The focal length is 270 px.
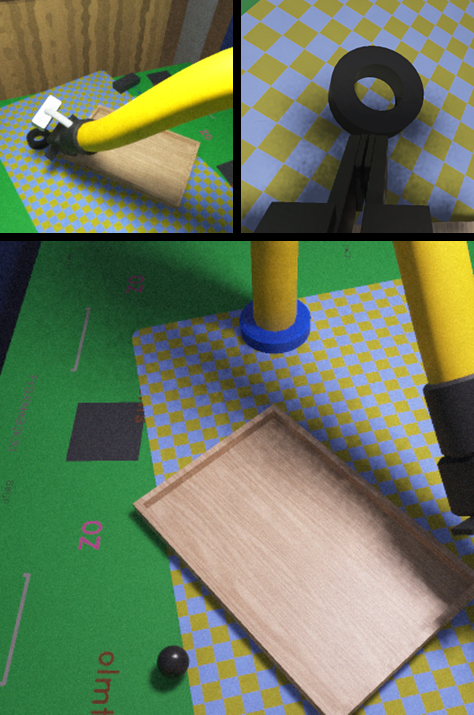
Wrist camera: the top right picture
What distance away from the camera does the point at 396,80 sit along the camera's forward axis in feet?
0.581

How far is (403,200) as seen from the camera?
0.165 meters

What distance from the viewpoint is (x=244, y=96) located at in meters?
0.169

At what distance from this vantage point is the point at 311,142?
167 mm

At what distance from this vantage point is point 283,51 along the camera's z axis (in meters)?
0.183

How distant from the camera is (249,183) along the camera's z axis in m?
0.154
